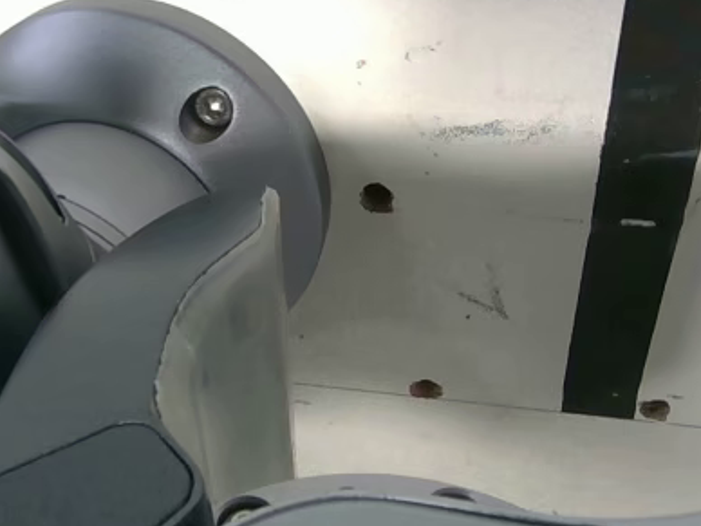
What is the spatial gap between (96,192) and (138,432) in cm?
8.8

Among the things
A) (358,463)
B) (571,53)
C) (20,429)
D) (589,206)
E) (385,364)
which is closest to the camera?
(20,429)

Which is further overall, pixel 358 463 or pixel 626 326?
pixel 358 463

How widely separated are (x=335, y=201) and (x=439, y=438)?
0.10m

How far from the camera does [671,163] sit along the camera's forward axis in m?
0.17

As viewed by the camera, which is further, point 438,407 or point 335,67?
point 438,407

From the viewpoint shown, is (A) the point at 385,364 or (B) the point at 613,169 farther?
(A) the point at 385,364

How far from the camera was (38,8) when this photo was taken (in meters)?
0.17

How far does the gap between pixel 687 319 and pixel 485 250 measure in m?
0.05

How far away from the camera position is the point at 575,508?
246mm

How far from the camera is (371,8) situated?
0.16 m

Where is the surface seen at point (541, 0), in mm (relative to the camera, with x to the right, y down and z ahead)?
(39, -54, 150)

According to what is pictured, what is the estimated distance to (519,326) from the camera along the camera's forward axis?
0.666 feet

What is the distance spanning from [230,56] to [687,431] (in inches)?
6.56

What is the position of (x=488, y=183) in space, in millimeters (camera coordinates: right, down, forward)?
(33, -19, 178)

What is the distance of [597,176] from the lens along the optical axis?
6.76 inches

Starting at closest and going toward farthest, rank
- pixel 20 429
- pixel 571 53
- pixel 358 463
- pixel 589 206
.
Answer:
pixel 20 429, pixel 571 53, pixel 589 206, pixel 358 463

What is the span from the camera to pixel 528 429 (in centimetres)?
22.7

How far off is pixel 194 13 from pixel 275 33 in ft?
0.07

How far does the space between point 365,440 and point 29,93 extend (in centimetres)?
15.6

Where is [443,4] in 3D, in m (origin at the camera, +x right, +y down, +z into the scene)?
(0.020, -0.055, 0.153)

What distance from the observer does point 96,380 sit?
0.251 ft

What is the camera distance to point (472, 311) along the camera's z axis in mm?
203
